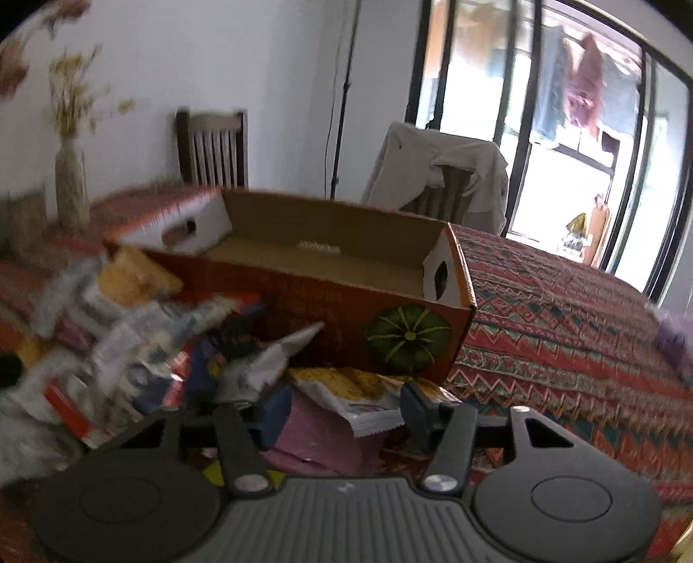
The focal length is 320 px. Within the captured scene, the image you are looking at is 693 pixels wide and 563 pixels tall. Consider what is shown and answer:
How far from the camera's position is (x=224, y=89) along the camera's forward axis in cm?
92.6

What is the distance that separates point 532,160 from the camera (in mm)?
2680

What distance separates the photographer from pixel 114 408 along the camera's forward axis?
118mm

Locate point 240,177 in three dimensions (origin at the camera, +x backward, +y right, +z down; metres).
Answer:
(-1.166, -0.431, -0.547)

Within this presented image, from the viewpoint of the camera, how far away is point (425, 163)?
1.083 m

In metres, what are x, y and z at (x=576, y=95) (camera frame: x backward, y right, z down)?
(-1.710, 1.930, -1.830)

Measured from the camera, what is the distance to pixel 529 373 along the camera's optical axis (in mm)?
258

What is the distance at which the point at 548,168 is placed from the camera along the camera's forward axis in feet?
8.864

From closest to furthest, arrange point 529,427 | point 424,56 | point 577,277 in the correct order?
point 529,427
point 577,277
point 424,56

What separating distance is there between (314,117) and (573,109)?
8.149 feet

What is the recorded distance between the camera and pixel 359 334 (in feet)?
0.753

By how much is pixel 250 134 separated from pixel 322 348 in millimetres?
1330

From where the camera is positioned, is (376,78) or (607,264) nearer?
(376,78)

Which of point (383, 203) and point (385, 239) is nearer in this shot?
point (385, 239)

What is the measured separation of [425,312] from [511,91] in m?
2.116

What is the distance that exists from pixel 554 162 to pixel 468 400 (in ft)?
11.971

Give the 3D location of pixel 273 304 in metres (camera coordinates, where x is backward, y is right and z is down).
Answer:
(-0.228, -0.054, -0.006)

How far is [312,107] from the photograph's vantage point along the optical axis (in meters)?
1.671

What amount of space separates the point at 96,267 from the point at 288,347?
181 millimetres

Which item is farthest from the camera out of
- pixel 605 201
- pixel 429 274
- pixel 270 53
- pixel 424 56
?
pixel 605 201

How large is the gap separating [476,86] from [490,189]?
1.157m

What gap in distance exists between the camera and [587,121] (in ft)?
6.734

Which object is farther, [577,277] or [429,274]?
[577,277]
